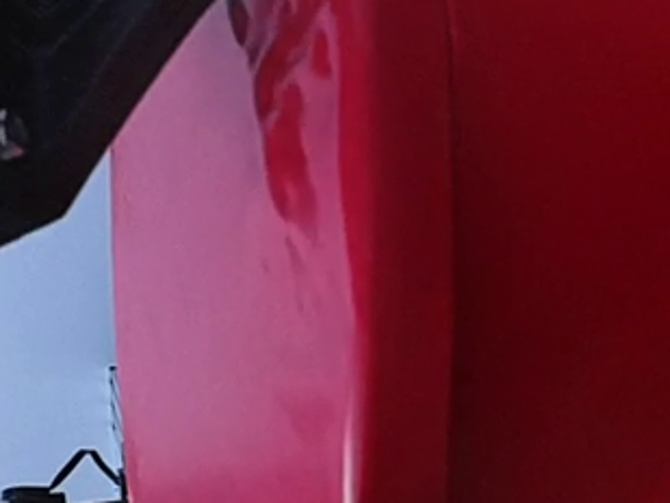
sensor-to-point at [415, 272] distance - 0.08 m.
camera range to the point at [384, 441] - 0.08 m.
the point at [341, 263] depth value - 0.08 m.
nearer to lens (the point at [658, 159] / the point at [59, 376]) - The point at [658, 159].
